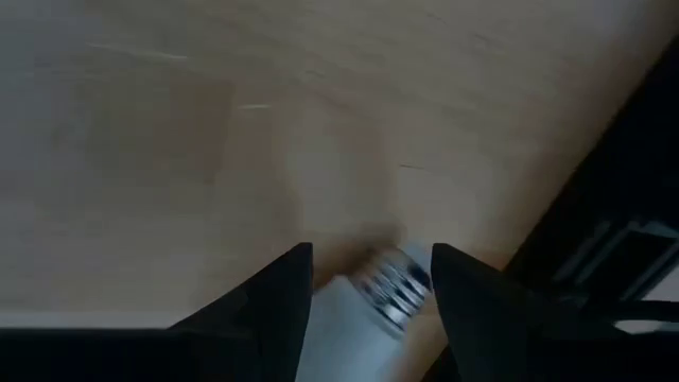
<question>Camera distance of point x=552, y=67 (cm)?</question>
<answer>Point x=552, y=67 sits about 11.6 cm away.</answer>
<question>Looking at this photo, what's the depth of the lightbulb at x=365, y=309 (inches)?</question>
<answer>Roughly 5.1 in from the viewpoint.</answer>
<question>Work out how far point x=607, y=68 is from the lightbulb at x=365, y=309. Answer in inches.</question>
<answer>My estimate is 4.9 in.</answer>
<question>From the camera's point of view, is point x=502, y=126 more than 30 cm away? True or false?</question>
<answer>false</answer>
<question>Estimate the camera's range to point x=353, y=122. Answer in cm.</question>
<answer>Around 10.8 cm.</answer>
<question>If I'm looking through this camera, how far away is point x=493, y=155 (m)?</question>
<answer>Maybe 0.130 m.</answer>
